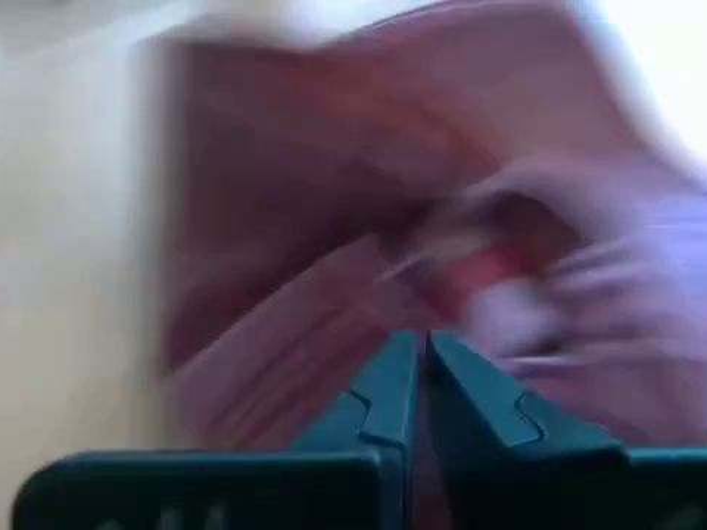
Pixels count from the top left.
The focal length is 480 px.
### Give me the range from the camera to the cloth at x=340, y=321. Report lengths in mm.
165 millimeters

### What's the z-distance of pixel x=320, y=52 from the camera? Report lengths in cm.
22.8 centimeters

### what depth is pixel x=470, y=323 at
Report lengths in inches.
6.3 inches

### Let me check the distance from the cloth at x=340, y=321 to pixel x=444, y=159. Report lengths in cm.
8.0 centimeters

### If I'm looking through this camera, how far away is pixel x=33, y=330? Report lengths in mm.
179 millimeters

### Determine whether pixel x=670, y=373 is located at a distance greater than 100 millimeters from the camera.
yes

